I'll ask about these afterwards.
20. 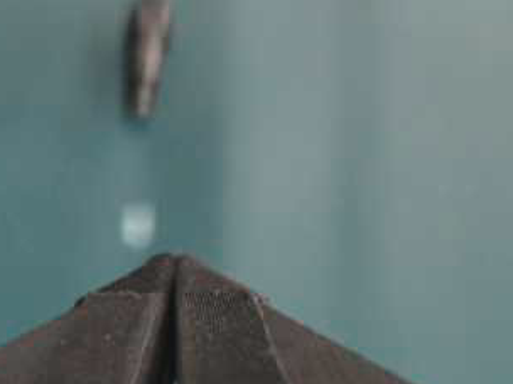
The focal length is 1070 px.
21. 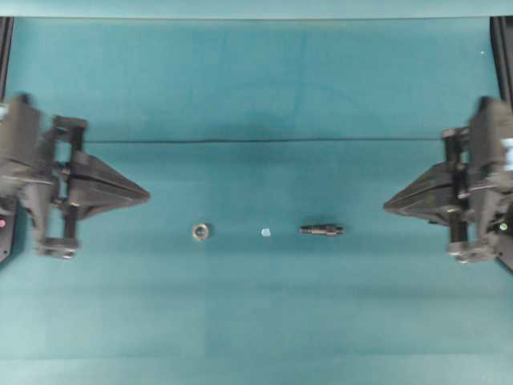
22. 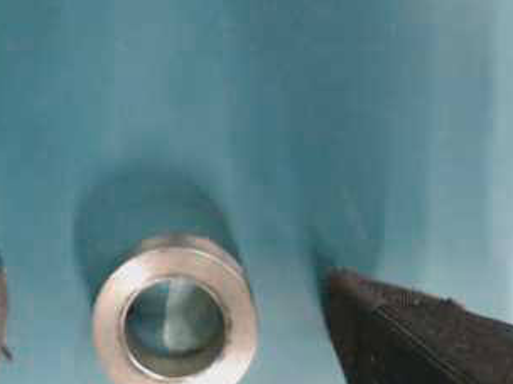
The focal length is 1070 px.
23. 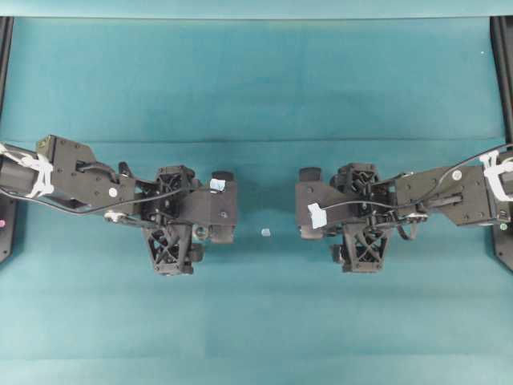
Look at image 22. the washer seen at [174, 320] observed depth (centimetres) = 16
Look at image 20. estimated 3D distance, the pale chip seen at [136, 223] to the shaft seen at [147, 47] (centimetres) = 8
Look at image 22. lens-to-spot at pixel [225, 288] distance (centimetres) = 15
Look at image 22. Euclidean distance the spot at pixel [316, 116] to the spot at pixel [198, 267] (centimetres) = 3
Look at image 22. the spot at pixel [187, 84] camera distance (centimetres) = 15
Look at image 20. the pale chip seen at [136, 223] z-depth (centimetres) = 41
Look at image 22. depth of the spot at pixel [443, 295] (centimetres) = 16
